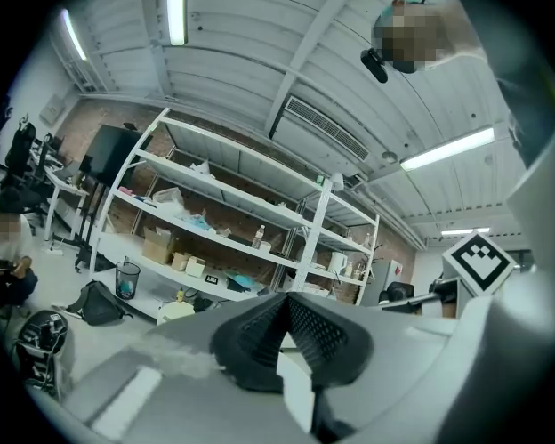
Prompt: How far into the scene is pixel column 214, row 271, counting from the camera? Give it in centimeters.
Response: 135.1 cm

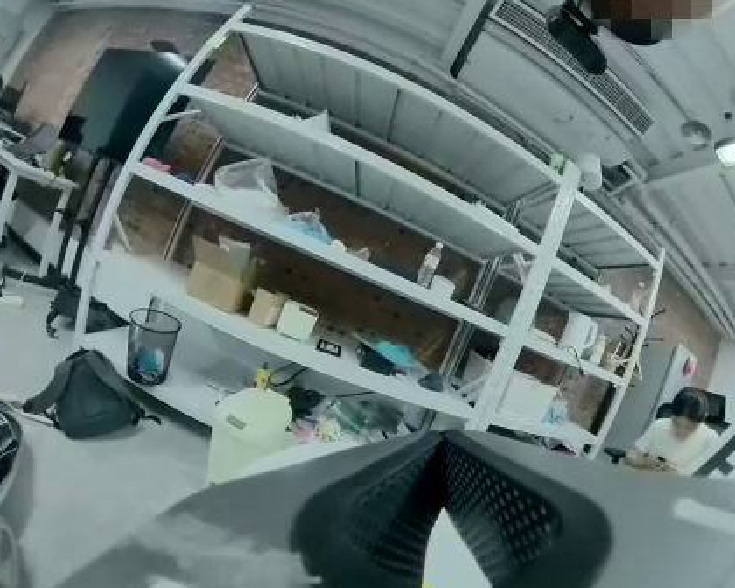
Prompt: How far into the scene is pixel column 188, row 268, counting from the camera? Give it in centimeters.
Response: 159.9 cm

